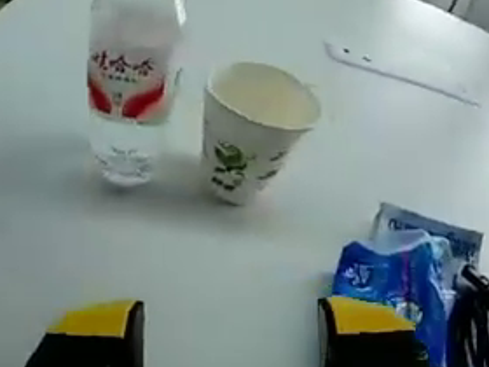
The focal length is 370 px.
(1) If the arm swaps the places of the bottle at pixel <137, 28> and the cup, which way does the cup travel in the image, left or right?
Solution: left
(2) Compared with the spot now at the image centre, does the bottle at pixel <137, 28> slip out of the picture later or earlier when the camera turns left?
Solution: later
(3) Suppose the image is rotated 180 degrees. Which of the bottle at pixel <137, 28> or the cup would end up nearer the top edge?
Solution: the cup
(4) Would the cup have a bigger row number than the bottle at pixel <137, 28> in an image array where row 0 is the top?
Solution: yes
